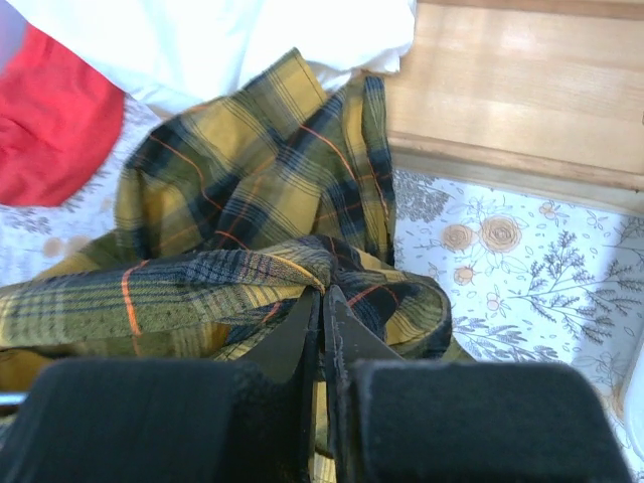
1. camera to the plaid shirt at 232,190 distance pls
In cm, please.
39.5 centimeters
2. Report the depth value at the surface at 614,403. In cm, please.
33.3 centimeters
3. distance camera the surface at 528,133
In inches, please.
16.1 inches
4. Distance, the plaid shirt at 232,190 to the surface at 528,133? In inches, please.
12.3 inches
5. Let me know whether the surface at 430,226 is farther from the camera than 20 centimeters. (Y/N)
Y
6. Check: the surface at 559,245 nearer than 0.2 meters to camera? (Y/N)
N
